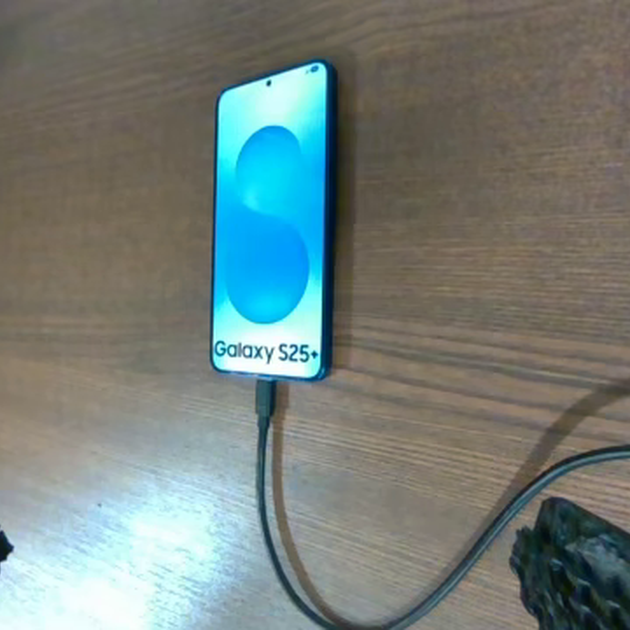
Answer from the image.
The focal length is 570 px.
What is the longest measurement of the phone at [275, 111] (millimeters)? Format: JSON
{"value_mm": 158}
